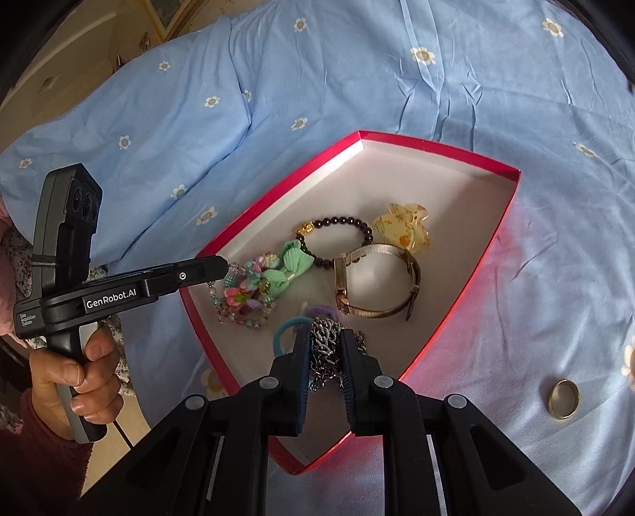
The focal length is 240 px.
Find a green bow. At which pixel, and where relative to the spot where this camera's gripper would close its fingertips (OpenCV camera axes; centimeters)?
[293, 261], offset (-2.3, -4.4, 5.7)

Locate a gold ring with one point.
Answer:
[563, 399]

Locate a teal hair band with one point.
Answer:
(279,332)

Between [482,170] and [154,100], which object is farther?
[154,100]

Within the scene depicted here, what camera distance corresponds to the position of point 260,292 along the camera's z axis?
0.599 ft

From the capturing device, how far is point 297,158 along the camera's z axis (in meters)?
0.388

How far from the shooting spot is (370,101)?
39.4cm

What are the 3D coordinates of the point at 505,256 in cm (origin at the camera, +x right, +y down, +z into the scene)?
(13.7, -1.2, 14.5)

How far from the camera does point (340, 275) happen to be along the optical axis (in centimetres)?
15.7

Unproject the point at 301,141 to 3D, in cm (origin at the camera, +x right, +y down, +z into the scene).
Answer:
(-4.4, -26.3, 43.9)

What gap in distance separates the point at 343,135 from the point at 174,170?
0.447 m

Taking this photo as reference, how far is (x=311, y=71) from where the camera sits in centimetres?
44.2

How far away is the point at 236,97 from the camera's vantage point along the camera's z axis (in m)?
0.586

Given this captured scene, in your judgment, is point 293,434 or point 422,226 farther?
point 422,226

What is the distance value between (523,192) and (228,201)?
43.0 cm

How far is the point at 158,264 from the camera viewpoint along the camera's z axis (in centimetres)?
36.3

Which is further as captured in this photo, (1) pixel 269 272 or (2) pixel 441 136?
(2) pixel 441 136

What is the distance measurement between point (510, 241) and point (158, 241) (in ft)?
1.852

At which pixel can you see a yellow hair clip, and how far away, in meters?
[404,226], 0.168 meters

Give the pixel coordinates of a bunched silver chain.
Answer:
(327, 345)

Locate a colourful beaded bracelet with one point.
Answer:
(237, 305)

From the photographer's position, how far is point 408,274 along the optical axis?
166mm

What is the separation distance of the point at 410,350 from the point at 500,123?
1.218ft
